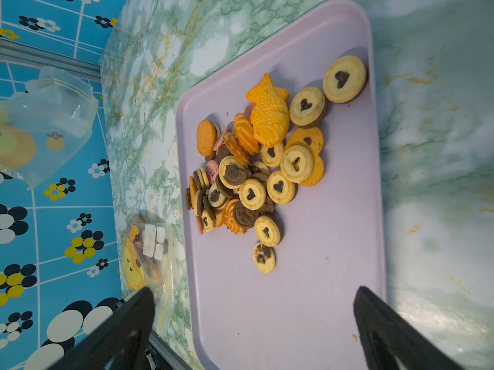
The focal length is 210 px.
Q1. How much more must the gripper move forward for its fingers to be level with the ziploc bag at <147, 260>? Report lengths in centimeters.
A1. Something like 22.7 centimeters.

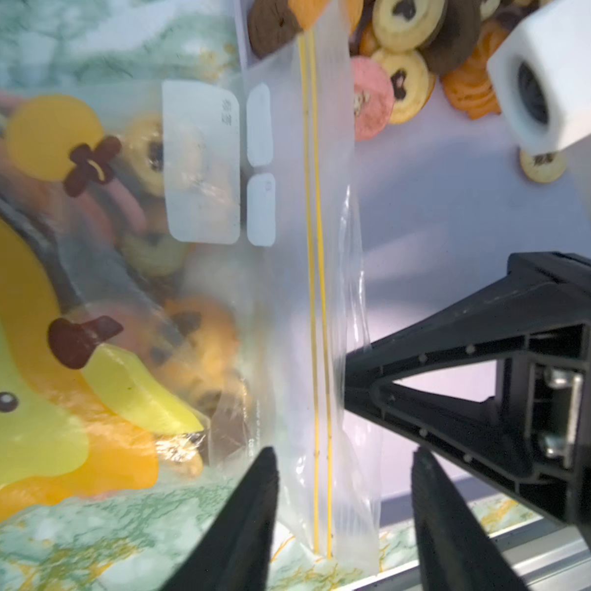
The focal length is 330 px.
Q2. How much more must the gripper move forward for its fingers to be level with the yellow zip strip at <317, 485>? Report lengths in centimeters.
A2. Something like 1.8 centimeters.

